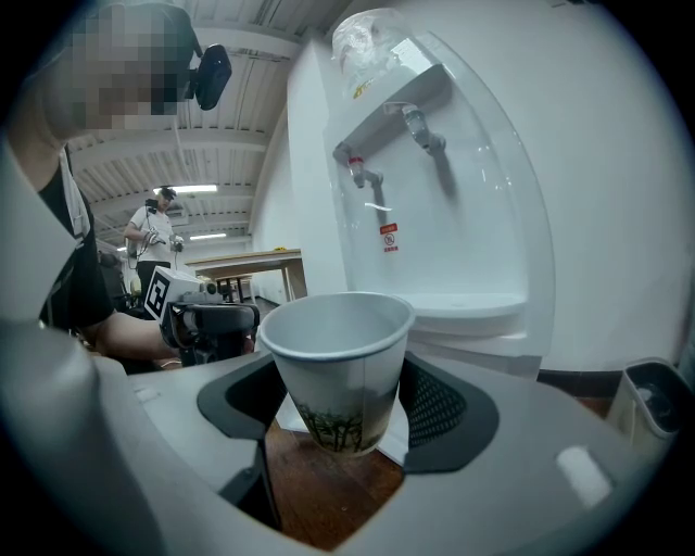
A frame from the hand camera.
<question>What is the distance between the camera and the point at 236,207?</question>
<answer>4.16 metres</answer>
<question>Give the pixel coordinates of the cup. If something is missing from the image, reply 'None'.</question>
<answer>339,369</answer>
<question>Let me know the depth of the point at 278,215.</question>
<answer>2.13 metres</answer>
